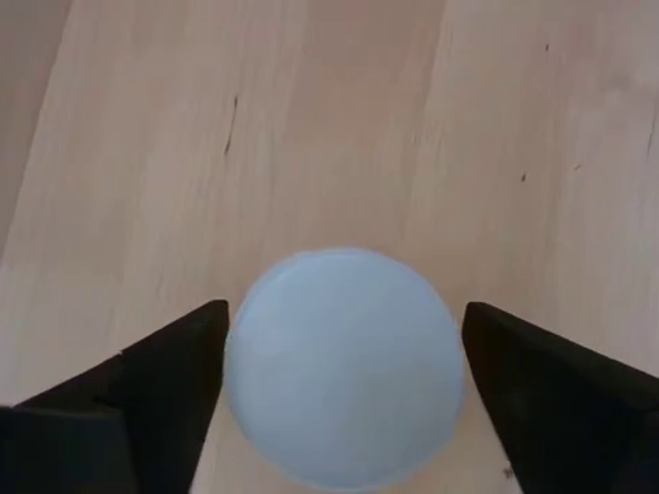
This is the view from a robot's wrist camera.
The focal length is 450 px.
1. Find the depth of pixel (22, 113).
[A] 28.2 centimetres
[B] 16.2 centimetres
B
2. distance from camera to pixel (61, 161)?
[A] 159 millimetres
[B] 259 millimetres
A
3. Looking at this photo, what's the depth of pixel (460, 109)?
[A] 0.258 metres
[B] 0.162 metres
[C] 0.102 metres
B
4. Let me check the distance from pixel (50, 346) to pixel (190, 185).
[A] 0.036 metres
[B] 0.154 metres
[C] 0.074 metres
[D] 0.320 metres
C
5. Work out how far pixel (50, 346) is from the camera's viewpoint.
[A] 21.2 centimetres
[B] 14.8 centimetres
B
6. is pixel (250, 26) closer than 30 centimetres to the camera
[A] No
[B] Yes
B
